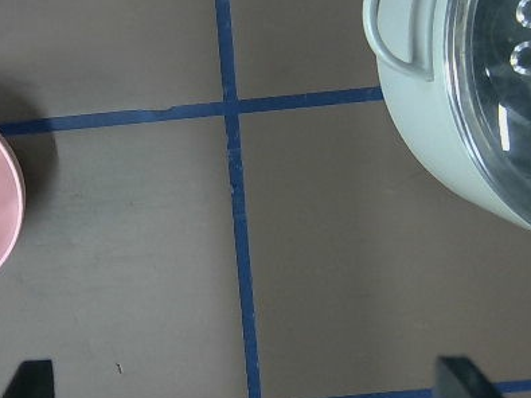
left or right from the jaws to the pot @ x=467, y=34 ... right
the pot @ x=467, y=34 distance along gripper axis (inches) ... 6.2
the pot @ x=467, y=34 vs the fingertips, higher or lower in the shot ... higher
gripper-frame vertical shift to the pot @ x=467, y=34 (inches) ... up by 3.9
